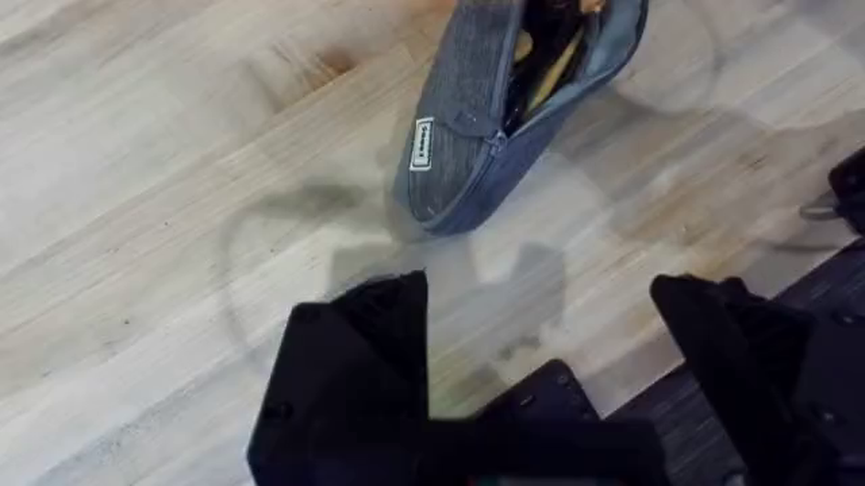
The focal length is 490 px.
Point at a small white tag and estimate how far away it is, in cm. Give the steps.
Pixel: (425, 143)
Opposite edges: (419, 171), (422, 117)
Span in the image = √((422 - 419)² + (171 - 117)²) = 54 px
True span ≈ 3.8 cm
Distance = focal length × true span / span in the image = 490 × 3.8 / 54 = 34.5 cm
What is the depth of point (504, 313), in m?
0.409
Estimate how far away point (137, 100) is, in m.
0.361
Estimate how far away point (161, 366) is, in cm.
37.2
